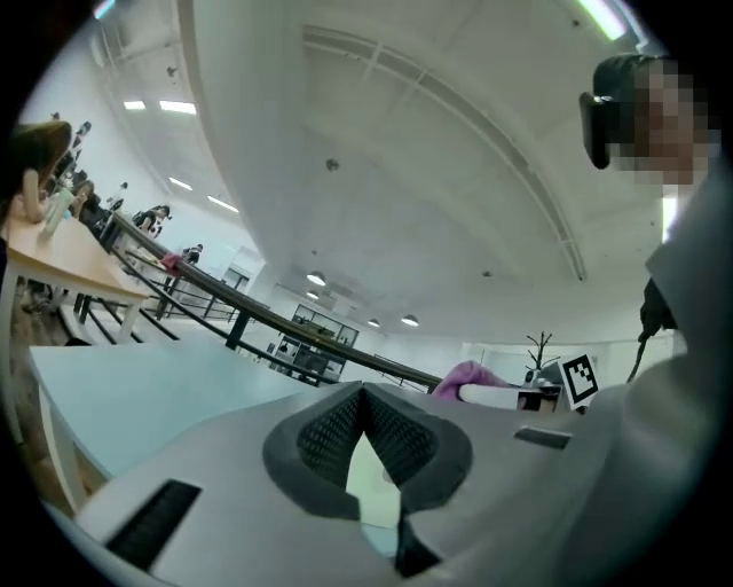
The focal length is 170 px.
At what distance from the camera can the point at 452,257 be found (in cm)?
361.5

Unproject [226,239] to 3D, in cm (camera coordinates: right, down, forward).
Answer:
(-462.0, -182.6, 470.4)

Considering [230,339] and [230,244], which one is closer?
[230,339]

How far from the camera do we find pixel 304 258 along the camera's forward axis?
5.64 metres

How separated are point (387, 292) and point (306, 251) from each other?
3023mm

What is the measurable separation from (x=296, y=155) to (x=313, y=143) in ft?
1.18

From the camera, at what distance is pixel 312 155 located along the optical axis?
253.8cm

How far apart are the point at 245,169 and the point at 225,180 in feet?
1.11

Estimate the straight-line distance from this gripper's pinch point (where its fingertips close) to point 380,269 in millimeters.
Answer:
4966

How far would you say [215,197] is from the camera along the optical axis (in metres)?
3.71

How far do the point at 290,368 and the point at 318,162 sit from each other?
3.33 metres

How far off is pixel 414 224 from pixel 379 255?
1377 millimetres

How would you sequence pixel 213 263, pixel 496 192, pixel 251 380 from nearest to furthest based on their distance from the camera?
pixel 251 380
pixel 496 192
pixel 213 263

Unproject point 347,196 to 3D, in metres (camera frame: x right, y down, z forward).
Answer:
(-0.359, -1.941, 3.178)

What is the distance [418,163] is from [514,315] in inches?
198.97

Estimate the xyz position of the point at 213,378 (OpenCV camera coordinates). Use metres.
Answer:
(-0.471, 0.264, 0.403)

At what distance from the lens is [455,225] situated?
9.604 feet

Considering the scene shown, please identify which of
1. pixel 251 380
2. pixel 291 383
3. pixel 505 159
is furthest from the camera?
pixel 505 159

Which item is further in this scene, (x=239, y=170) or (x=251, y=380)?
(x=239, y=170)

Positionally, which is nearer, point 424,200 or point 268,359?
point 268,359

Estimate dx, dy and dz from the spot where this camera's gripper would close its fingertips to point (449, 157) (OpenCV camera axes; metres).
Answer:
(1.178, -1.985, 1.828)

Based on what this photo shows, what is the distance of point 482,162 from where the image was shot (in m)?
1.78

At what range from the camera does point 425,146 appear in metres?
1.92

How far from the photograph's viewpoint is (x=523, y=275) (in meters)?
3.13

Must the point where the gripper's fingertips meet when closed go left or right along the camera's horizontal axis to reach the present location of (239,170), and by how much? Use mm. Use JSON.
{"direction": "left", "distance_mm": 1779}

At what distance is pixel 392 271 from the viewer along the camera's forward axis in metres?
4.85

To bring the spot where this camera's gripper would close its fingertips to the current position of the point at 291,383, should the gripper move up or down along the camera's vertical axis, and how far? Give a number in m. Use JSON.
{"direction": "down", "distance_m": 0.366}
